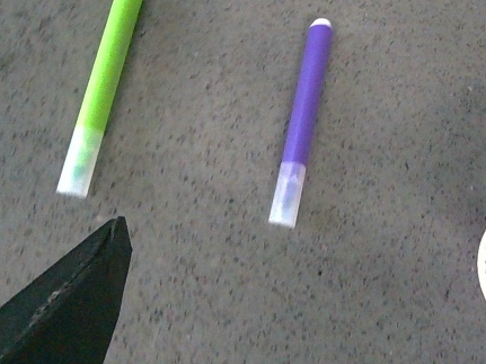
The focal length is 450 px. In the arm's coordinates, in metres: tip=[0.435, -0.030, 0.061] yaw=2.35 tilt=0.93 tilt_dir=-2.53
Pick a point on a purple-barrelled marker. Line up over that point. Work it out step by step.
Purple-barrelled marker: pixel (290, 184)
Where the gripper would land: (212, 282)
Error right in the picture ≈ 0.039 m
Error up in the picture ≈ 0.054 m
Picture right, in the arm's axes = (cos(yaw), sin(yaw)) = (cos(2.35), sin(2.35)) = (-0.703, 0.711)
Picture up, in the arm's axes = (-sin(yaw), cos(yaw)) = (-0.711, -0.703)
Move = error right * picture right + error up * picture up = 0.039 * (-0.703, 0.711) + 0.054 * (-0.711, -0.703) = (-0.066, -0.010) m
Goal = tip + move = (0.435, -0.030) + (-0.066, -0.010) = (0.369, -0.040) m
Length of the move = sqrt((-0.066)^2 + (-0.010)^2) = 0.067 m
Lined up already (within 0.02 m)? 0.067 >= 0.02, so no
